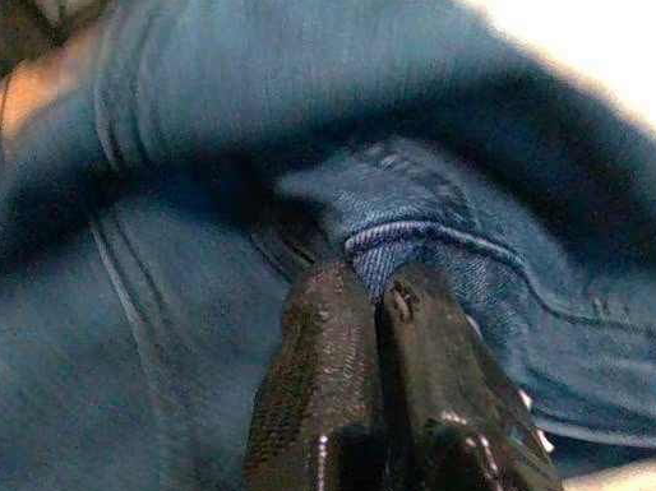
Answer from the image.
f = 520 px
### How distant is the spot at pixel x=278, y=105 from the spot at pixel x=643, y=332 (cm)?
10.8

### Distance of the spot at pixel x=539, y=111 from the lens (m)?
0.107

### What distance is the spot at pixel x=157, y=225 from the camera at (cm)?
12.4

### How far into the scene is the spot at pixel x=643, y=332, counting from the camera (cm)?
13.2

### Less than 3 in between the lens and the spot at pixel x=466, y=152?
No

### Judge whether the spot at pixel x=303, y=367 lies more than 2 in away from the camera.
Yes

